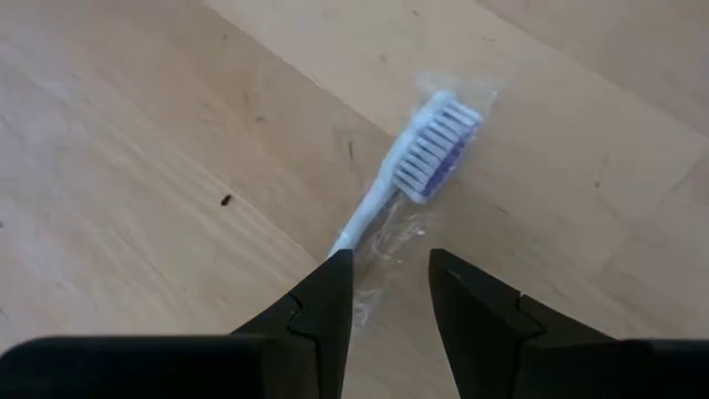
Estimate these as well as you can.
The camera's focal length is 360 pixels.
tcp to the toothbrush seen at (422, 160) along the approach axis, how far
roughly 9 millimetres
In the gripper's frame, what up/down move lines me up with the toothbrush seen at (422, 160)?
up: 29 millimetres
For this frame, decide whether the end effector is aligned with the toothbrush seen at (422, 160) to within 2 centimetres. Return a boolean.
false
